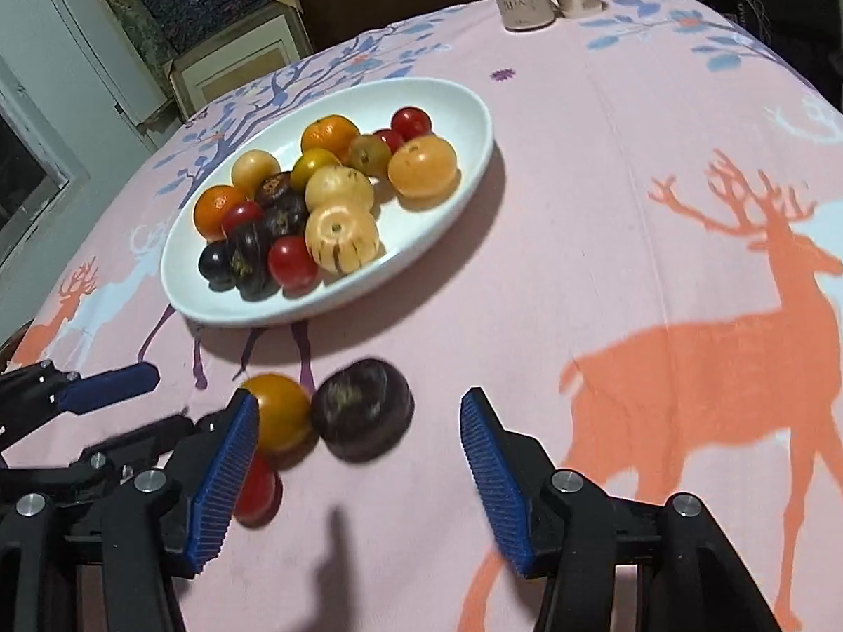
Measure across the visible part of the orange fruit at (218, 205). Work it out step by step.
True span ≈ 4.2 cm
Endpoints: (201, 234), (230, 186)
Span in pixels = √((230 − 201)² + (234 − 186)²) = 56 px
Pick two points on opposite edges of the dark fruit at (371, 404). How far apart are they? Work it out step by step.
True span ≈ 4.2 cm
Endpoints: (323, 439), (405, 381)
Span in pixels = √((405 − 323)² + (439 − 381)²) = 100 px
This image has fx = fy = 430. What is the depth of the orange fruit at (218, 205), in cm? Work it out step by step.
Depth = focal length × true span ÷ span in pixels = 430 × 4.2 ÷ 56 = 32.2 cm
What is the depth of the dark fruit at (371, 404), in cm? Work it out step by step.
Depth = focal length × true span ÷ span in pixels = 430 × 4.2 ÷ 100 = 18.1 cm
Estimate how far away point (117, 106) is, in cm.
137.5
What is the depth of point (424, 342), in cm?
20.2
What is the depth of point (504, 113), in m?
0.306
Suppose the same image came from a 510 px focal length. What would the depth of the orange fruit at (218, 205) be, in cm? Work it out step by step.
Depth = focal length × true span ÷ span in pixels = 510 × 4.2 ÷ 56 = 38.2 cm
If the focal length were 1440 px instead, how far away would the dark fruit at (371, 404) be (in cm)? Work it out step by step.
Depth = focal length × true span ÷ span in pixels = 1440 × 4.2 ÷ 100 = 60.5 cm
